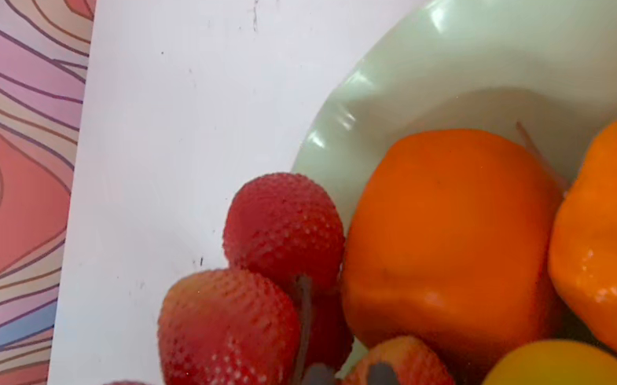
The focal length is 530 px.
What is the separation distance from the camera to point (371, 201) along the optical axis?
0.160 meters

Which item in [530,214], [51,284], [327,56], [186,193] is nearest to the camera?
[530,214]

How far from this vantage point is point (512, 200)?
0.144 m

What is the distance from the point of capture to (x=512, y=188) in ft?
0.474

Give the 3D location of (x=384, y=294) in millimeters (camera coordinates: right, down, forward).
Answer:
(21, 25, 150)

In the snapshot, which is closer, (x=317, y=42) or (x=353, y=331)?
(x=353, y=331)

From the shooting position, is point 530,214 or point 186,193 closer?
point 530,214

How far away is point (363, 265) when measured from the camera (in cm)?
15.6

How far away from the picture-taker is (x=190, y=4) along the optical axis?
0.413m

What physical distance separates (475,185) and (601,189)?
0.106ft

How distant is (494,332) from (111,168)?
45.6 centimetres

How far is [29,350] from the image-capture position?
0.683m

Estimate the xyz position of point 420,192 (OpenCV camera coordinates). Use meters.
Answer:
(0.032, -0.001, 0.151)

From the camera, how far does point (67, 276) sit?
60.2 centimetres

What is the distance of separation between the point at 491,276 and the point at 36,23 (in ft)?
1.994

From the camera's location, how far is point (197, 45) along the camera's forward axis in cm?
40.4

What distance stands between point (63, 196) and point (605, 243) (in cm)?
64.6

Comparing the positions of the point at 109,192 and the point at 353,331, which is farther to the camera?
the point at 109,192

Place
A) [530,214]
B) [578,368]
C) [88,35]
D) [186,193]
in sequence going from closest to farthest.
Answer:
[578,368] < [530,214] < [186,193] < [88,35]

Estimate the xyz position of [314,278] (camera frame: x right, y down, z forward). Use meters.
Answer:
(0.002, 0.022, 0.160)

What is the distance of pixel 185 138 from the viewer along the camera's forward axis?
41.7 centimetres

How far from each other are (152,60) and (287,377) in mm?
381

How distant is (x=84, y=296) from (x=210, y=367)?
0.473 metres
